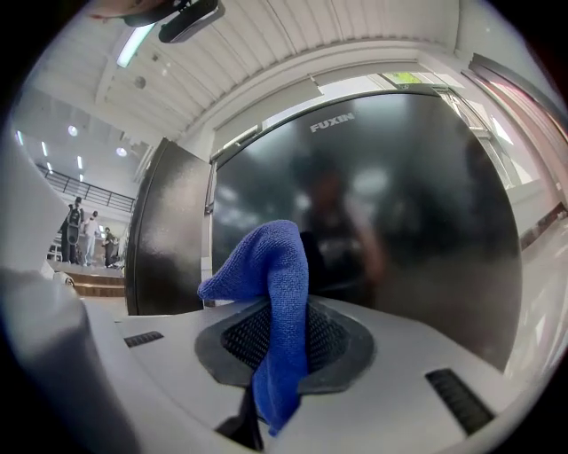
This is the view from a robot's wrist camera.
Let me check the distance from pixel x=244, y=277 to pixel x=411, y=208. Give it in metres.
Around 0.144 m.
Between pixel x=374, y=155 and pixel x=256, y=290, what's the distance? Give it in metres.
Around 0.157 m.
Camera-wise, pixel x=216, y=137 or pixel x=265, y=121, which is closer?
Pixel x=265, y=121.
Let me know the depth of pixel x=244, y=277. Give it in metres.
Around 0.091 m.
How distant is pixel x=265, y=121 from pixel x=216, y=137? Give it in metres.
Around 1.012 m.
